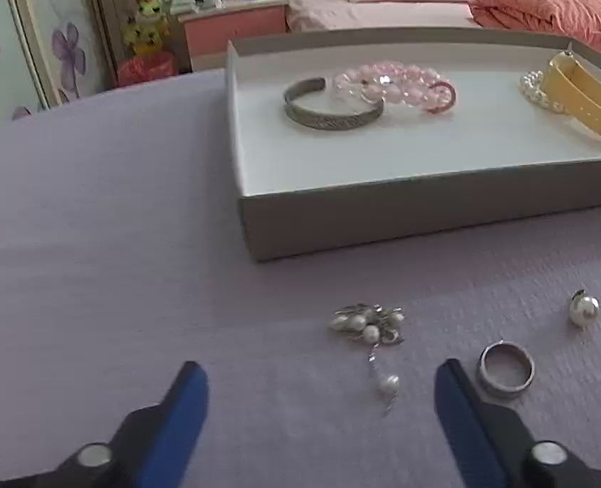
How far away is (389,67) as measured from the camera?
0.308m

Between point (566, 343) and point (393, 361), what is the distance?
0.234ft

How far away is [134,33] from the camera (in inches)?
68.43

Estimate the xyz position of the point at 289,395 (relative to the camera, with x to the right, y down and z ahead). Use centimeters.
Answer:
(-0.4, 5.1, 14.3)

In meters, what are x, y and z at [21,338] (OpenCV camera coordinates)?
(-0.127, 0.041, 0.165)

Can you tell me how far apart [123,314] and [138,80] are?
174.6cm

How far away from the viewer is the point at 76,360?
0.157 m

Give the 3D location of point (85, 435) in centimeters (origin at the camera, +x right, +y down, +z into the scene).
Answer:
(-7.9, 6.8, 13.3)

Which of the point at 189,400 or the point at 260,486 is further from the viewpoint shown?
the point at 260,486

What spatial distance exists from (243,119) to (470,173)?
16.1cm

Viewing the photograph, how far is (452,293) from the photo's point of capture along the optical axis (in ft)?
0.552

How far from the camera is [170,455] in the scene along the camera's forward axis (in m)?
0.083

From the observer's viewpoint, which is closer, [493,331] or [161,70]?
[493,331]

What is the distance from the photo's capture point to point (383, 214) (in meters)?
0.178

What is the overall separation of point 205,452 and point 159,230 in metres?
0.115

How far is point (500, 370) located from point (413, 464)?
48 millimetres

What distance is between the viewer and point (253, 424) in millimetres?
135

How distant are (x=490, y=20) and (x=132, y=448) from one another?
167.4 centimetres

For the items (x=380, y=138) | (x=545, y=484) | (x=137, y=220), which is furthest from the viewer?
(x=380, y=138)

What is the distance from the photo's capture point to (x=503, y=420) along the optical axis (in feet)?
0.261

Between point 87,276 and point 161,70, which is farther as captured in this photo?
point 161,70

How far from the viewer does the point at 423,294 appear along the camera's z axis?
0.169 meters

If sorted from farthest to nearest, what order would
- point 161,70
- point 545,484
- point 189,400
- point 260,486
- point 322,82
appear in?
point 161,70 > point 322,82 > point 260,486 > point 189,400 > point 545,484
